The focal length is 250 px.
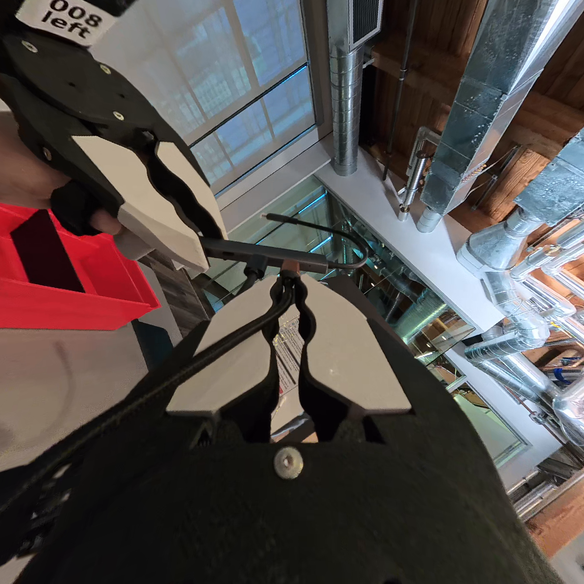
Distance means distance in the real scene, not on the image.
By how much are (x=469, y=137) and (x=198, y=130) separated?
2600mm

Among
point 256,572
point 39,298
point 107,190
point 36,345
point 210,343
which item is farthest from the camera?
point 36,345

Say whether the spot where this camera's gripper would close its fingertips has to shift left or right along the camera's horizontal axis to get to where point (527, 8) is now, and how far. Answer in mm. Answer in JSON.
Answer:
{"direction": "right", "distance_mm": 1095}

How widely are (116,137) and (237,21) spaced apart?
10.431 ft

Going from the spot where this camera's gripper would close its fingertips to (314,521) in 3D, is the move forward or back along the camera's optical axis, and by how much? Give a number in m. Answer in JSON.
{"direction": "back", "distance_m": 0.103}

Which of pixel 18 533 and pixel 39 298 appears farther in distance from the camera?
pixel 39 298

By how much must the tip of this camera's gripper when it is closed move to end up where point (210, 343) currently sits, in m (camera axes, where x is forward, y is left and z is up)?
(-0.060, 0.027, -0.025)

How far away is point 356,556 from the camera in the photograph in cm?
3.9

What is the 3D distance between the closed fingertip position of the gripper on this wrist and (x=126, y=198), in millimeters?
99

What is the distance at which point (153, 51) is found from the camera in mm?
2082

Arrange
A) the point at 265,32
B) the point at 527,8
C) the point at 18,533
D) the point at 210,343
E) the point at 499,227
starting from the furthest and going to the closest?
the point at 265,32 → the point at 499,227 → the point at 527,8 → the point at 18,533 → the point at 210,343

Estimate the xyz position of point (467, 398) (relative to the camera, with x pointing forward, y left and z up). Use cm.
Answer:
(376.4, -268.9, -162.8)

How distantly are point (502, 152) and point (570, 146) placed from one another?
3.492 feet

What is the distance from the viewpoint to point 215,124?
2.771m

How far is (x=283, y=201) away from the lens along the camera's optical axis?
3.766 m

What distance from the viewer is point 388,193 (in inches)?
127.15

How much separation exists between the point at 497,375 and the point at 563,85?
2828 millimetres

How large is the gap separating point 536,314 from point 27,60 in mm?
3165

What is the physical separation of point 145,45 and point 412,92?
2.636m

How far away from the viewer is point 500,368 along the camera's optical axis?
296.9 centimetres

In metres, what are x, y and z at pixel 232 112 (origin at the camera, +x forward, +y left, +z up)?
(2.772, 0.676, 2.032)

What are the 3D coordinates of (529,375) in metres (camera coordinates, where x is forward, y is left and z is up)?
(2.703, -2.619, -0.921)

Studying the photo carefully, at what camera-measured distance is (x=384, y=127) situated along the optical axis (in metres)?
3.334

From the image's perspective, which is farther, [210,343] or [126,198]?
[126,198]

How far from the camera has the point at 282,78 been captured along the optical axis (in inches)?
110.10

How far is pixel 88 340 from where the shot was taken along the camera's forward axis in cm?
43.5

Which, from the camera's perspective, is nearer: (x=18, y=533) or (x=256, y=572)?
(x=256, y=572)
